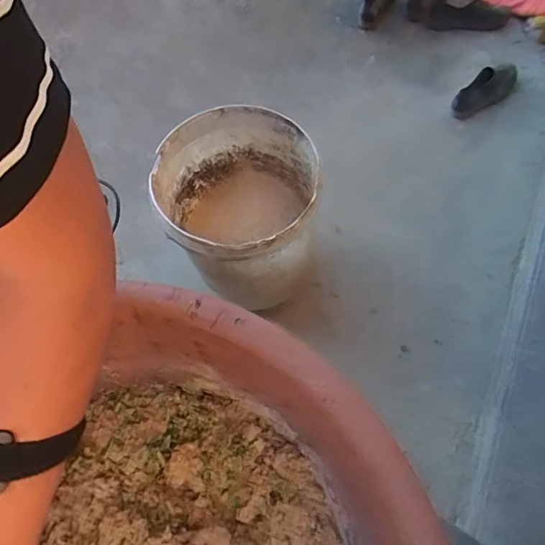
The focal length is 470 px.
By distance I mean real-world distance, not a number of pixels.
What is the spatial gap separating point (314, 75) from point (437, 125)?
35.7 centimetres

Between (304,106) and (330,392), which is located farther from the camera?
(304,106)

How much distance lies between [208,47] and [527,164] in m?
0.93

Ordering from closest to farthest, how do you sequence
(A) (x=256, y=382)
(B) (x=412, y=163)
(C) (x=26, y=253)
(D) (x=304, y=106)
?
(C) (x=26, y=253) → (A) (x=256, y=382) → (B) (x=412, y=163) → (D) (x=304, y=106)

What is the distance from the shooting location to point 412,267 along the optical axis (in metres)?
1.08

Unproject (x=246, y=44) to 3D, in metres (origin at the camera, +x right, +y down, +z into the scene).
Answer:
(-0.074, -0.641, 1.320)

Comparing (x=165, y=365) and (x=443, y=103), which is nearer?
(x=165, y=365)

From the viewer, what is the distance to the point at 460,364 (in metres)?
0.95

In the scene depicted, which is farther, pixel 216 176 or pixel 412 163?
pixel 412 163

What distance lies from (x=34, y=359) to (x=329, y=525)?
0.35 m

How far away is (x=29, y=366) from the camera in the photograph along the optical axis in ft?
0.80

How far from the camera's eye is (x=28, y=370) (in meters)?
0.24

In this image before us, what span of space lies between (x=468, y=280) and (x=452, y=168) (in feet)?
0.91

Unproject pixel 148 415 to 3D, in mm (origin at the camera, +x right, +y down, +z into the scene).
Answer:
(-136, 157, 517)

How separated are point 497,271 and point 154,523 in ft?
2.89

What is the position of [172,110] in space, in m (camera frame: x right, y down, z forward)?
(-0.298, -0.486, 1.408)

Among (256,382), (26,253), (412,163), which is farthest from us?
(412,163)

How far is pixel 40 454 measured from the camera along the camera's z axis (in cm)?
25.8

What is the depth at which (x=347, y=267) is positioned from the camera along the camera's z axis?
1.09m

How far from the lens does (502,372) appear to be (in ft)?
2.98

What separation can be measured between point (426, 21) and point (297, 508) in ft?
4.68

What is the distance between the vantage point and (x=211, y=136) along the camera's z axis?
92.9 centimetres

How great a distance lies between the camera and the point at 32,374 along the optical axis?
24.4 cm
